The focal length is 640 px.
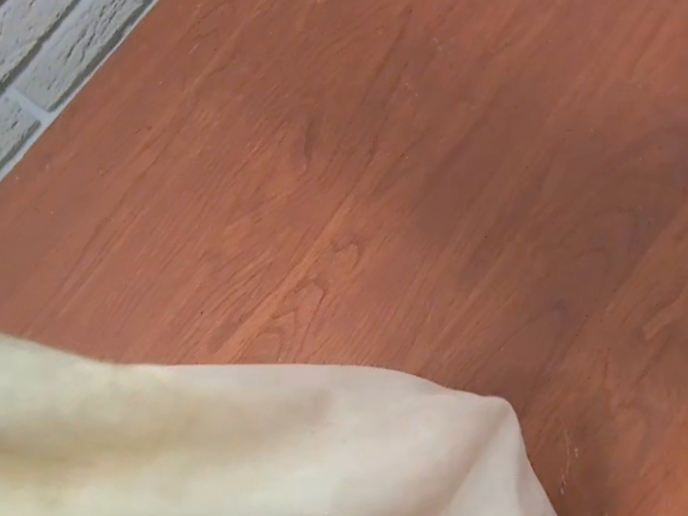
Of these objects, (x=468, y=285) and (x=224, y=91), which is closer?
(x=468, y=285)

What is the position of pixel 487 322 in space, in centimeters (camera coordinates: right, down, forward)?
(8.1, 3.3, 34.7)

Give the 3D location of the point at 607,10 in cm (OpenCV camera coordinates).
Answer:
(17.2, -14.8, 40.1)

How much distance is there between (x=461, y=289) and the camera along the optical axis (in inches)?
14.32

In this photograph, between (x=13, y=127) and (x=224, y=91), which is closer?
(x=224, y=91)

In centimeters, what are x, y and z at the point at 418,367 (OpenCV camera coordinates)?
(4.4, 5.8, 35.6)

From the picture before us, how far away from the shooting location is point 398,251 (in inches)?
15.63

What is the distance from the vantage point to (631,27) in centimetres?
38.7

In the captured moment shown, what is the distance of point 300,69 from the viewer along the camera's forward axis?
1.699 feet

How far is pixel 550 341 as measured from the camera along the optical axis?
0.325 metres

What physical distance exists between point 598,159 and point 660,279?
0.081 meters

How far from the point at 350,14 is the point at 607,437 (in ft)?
1.194

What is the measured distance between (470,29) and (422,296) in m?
0.191

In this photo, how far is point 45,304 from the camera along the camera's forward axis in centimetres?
53.7

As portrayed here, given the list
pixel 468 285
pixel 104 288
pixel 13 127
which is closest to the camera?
pixel 468 285

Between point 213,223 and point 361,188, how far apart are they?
0.389 ft

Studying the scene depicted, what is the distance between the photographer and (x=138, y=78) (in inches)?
24.21

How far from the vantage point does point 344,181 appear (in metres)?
0.445

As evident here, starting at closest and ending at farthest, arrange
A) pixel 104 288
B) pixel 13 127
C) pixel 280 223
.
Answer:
pixel 280 223 → pixel 104 288 → pixel 13 127

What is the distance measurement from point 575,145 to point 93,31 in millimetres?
529

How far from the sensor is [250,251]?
18.01 inches

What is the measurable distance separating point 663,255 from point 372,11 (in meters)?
0.296
